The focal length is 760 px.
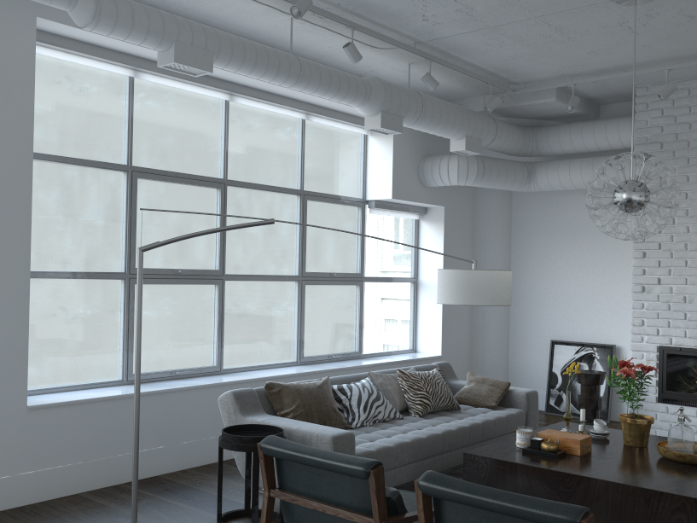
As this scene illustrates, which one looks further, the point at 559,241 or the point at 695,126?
the point at 559,241

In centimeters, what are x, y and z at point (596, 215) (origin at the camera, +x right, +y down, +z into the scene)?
(162, -30, 499)

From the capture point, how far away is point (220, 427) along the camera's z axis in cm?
565

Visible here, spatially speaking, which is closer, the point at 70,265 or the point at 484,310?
the point at 484,310

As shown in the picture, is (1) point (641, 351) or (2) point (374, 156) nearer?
(1) point (641, 351)

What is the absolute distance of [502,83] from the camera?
23.2 ft

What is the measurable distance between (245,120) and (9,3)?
802 inches

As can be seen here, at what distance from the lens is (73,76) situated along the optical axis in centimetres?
1953

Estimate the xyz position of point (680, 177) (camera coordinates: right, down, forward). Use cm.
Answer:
(295, -74, 681)

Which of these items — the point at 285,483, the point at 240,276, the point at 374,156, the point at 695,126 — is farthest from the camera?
the point at 374,156

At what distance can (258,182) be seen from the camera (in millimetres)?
25032

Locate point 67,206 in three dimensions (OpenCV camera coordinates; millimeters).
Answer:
(-6986, -1359, 18674)

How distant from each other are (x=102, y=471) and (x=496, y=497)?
3148 millimetres

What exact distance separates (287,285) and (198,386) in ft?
66.6

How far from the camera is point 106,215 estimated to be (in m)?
19.3

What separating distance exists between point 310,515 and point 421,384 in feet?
8.01

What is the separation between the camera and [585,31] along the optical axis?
18.2 ft

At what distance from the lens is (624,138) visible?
7.26 metres

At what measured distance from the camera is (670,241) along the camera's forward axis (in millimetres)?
6853

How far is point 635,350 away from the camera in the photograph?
7009mm

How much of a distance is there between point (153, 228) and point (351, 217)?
9067mm

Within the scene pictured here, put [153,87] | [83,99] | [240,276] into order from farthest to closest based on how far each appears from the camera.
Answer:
[153,87] → [83,99] → [240,276]

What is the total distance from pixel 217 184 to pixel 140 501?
8.33 ft
